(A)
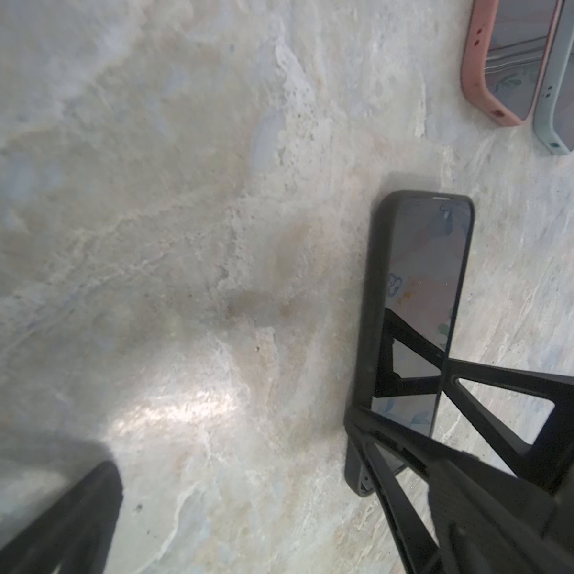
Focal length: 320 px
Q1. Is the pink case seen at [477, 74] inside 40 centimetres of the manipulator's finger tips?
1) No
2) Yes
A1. 2

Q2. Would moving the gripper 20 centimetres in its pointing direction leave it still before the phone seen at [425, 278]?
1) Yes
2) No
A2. 2

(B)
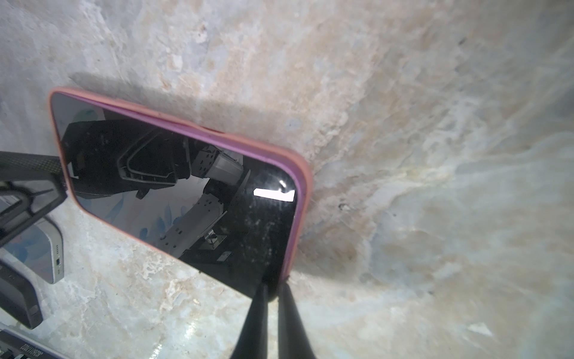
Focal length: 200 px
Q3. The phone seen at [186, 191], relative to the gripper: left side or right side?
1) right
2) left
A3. 2

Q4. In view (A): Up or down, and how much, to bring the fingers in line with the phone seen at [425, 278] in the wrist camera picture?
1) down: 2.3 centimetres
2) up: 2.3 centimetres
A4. 2

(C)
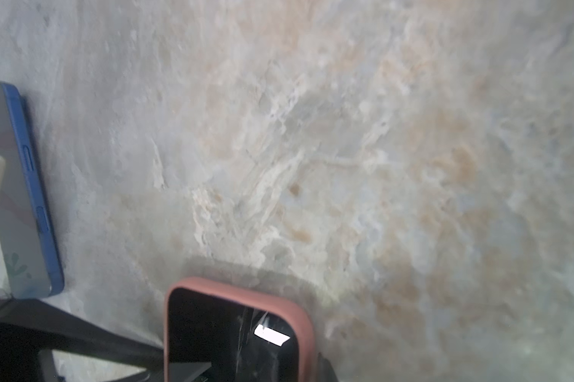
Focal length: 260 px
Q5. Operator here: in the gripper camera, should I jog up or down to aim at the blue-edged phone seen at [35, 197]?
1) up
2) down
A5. 1

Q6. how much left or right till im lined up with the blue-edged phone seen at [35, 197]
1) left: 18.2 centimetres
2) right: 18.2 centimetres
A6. 1

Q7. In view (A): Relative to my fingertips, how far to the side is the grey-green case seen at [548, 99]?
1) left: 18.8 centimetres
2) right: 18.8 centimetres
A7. 2

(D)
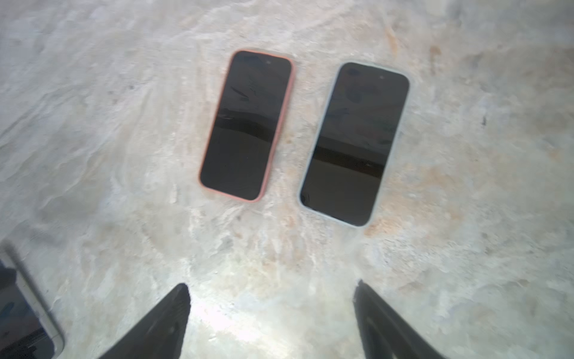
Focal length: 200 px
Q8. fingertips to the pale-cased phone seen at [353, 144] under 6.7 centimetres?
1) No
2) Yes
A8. 1

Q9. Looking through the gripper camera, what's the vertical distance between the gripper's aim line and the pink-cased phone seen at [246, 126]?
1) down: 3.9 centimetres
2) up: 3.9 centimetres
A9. 2

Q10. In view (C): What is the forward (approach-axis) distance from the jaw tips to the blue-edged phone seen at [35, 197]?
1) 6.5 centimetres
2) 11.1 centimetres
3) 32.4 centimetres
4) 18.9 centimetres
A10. 2

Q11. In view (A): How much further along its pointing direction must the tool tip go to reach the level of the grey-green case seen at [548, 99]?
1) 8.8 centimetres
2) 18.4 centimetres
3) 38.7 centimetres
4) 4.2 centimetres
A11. 2

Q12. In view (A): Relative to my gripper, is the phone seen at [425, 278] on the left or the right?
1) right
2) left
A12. 1

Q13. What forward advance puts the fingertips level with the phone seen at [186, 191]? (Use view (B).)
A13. 1.9 centimetres.

